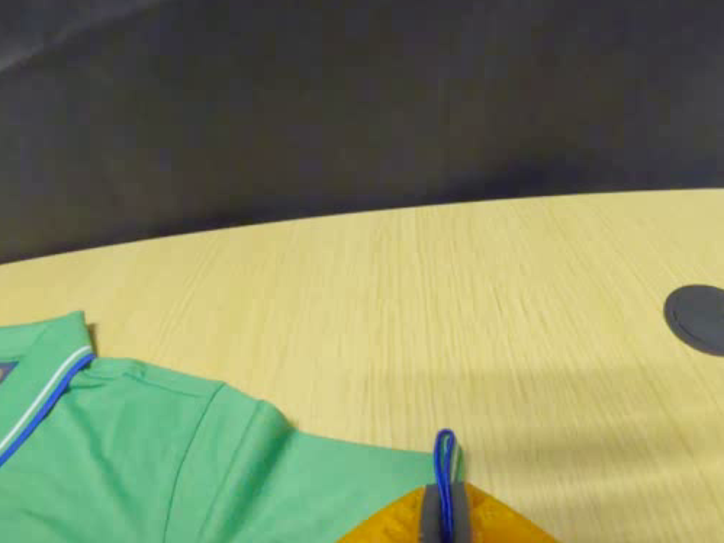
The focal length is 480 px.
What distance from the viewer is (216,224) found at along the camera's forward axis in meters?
0.34

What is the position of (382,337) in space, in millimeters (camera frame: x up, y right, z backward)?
(-35, 9, -215)

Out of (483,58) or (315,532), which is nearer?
(315,532)

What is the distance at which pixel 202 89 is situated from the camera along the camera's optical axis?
0.878ft

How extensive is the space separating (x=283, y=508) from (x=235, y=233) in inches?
8.82

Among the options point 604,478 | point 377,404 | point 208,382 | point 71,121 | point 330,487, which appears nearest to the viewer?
point 604,478

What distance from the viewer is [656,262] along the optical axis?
0.740 feet

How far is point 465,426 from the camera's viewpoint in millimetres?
165

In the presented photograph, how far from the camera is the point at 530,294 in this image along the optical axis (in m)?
0.22

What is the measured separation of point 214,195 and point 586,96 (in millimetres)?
268

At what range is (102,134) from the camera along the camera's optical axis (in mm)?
288

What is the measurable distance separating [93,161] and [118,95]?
65mm

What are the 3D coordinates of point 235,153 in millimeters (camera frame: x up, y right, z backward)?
(90, -88, -300)

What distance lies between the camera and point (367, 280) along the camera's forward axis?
0.830 feet

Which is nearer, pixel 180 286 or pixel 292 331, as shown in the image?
pixel 292 331

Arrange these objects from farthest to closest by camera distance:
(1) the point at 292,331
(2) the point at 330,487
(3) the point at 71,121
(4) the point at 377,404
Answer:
1. (3) the point at 71,121
2. (1) the point at 292,331
3. (4) the point at 377,404
4. (2) the point at 330,487

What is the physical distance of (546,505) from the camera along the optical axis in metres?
0.13

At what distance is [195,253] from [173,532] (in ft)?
0.70

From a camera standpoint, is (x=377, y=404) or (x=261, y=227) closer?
(x=377, y=404)

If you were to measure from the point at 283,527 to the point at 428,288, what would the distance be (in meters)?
0.15

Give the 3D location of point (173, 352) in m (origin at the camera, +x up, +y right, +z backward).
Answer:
(-0.046, -0.101, -0.229)

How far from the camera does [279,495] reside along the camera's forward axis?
0.510 ft

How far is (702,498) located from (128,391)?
25.3 centimetres
